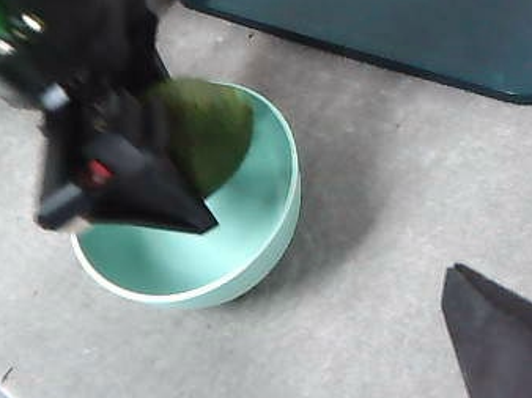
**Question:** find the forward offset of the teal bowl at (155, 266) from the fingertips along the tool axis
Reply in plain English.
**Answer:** Measured along the approach axis, the fingertips are short of the teal bowl at (155, 266) by 8.3 inches.

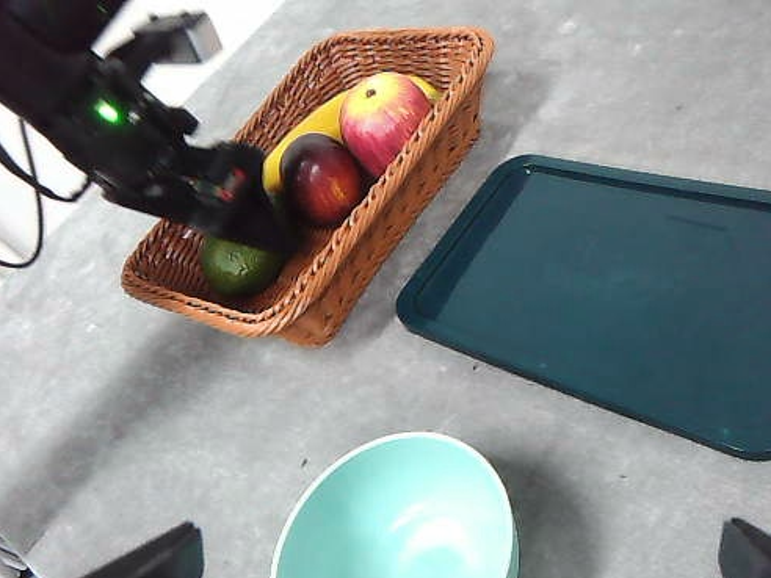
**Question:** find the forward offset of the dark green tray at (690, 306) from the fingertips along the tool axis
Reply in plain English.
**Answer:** Measured along the approach axis, the fingertips are short of the dark green tray at (690, 306) by 10.9 inches.

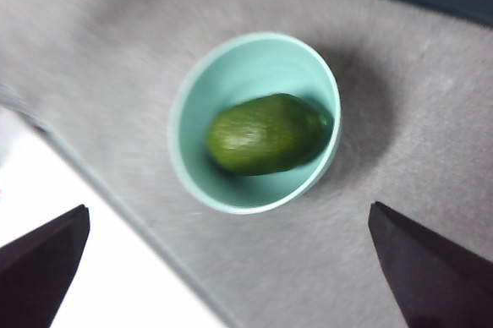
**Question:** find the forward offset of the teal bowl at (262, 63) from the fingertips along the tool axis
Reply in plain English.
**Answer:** Measured along the approach axis, the fingertips are short of the teal bowl at (262, 63) by 6.8 inches.

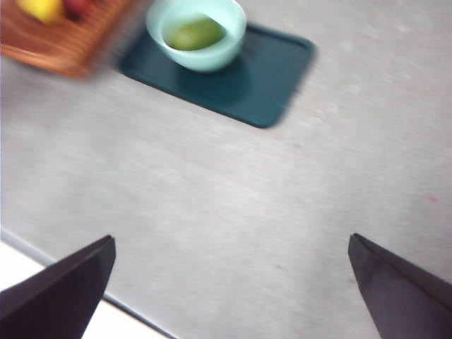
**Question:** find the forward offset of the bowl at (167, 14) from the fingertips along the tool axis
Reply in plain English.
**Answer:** Measured along the approach axis, the fingertips are short of the bowl at (167, 14) by 15.3 inches.

